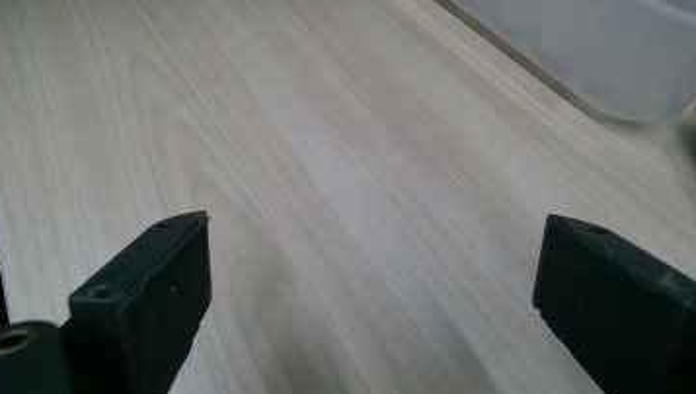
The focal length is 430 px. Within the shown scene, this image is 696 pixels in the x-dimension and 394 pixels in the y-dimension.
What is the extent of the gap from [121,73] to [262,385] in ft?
0.49

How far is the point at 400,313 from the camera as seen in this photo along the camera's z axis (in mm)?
128

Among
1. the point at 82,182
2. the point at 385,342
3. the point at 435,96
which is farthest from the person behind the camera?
the point at 435,96

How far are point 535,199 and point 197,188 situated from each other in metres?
0.12

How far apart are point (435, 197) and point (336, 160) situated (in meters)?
0.04

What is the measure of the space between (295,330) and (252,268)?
0.03m

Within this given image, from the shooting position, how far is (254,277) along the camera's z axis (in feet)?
0.44

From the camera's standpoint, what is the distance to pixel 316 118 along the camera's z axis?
0.17 metres

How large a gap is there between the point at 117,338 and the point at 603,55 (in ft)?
0.54

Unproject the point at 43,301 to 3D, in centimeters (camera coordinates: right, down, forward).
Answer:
(-9.6, 3.3, 12.8)

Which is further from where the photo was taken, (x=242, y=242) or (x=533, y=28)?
(x=533, y=28)

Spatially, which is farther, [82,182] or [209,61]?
[209,61]

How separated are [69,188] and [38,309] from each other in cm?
4.6

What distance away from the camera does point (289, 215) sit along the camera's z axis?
146 millimetres

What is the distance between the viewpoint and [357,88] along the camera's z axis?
180 millimetres

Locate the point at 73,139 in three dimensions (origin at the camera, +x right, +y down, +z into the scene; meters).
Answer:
(-0.110, -0.023, 0.165)

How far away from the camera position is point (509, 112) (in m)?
0.17

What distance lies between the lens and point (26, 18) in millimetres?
209

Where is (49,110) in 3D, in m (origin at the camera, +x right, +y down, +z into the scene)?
(-0.126, -0.037, 0.174)

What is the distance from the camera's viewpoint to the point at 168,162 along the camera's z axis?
15.9cm

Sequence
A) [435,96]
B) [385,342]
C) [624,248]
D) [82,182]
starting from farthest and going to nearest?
[435,96] > [82,182] > [385,342] > [624,248]

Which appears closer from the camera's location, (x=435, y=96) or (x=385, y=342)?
(x=385, y=342)

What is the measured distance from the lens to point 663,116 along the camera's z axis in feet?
0.53
